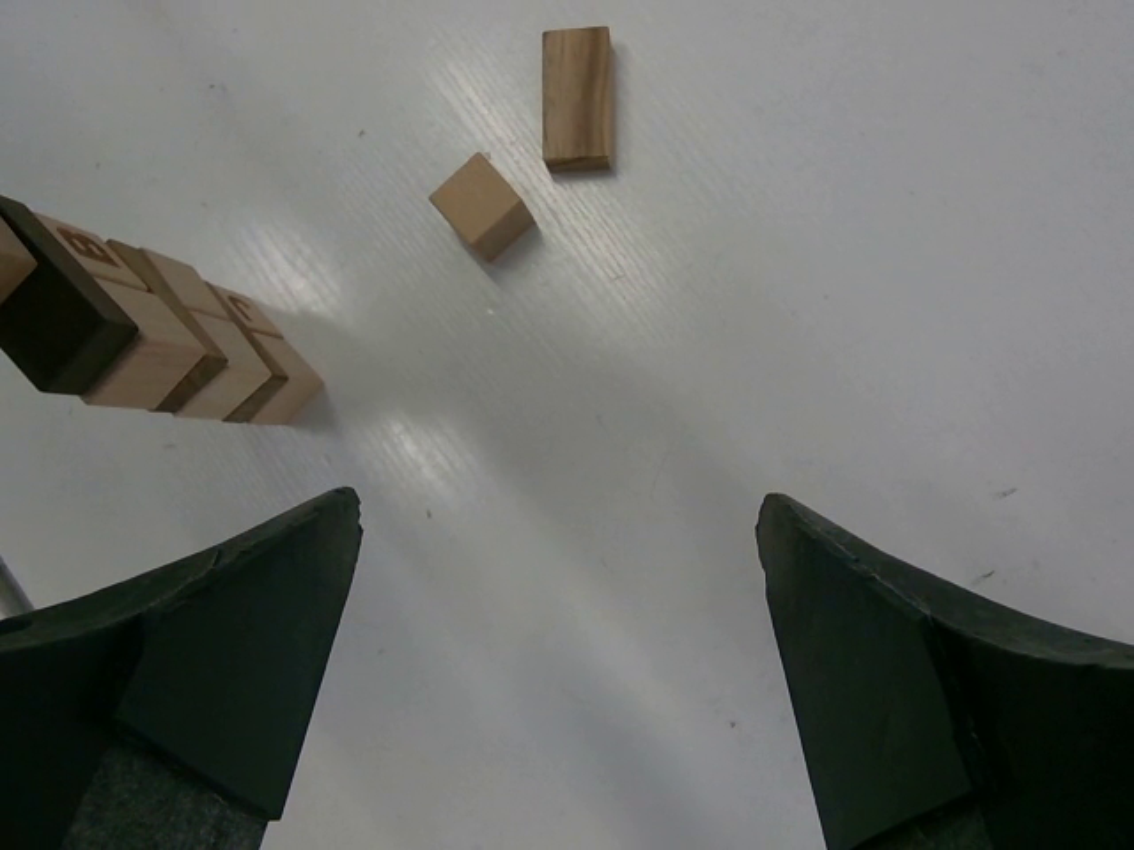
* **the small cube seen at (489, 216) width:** 3.6 cm
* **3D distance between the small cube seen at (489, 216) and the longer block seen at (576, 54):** 8.5 cm
